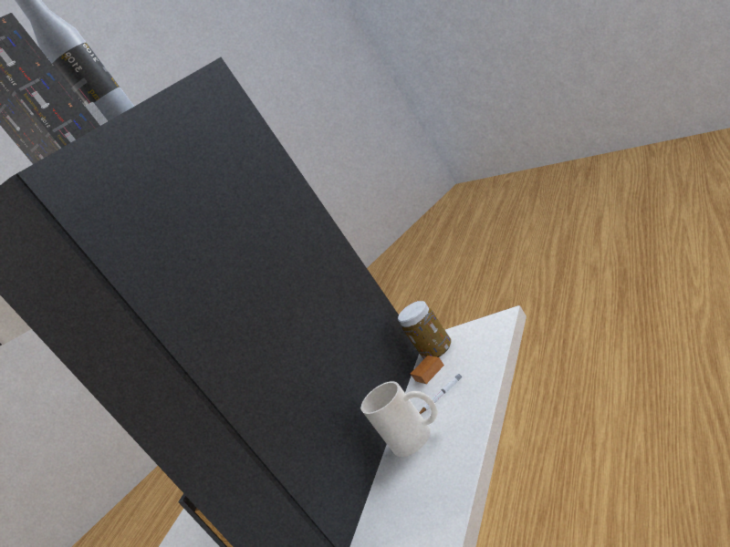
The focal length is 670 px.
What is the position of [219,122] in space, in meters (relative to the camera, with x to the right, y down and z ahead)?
(-0.228, -0.236, 1.047)

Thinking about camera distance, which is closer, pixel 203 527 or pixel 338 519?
pixel 338 519

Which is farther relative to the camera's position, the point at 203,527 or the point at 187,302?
the point at 203,527

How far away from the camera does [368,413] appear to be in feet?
3.369

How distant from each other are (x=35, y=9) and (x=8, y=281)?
402mm

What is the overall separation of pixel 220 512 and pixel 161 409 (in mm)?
194

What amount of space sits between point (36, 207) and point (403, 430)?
1.978 feet

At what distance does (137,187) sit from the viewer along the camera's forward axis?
0.860 meters

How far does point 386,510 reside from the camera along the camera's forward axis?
96.8 cm

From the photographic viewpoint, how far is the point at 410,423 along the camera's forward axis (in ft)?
3.390

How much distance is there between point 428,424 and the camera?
1049 mm

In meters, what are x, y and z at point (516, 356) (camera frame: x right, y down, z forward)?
(0.259, 0.143, 1.147)

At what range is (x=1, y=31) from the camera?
808 millimetres

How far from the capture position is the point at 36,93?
2.702 ft

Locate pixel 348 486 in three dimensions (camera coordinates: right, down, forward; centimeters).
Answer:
(-2.5, 31.5, 99.0)

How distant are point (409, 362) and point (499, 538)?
78.4 cm

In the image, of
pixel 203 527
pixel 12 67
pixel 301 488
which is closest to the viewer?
pixel 12 67

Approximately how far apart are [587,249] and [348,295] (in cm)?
187.2

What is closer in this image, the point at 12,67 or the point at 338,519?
the point at 12,67

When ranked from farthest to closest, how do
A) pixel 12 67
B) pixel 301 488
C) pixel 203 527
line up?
pixel 203 527 > pixel 301 488 > pixel 12 67

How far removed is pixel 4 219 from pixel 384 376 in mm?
654

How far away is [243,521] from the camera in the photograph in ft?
3.091

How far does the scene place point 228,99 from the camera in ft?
3.568
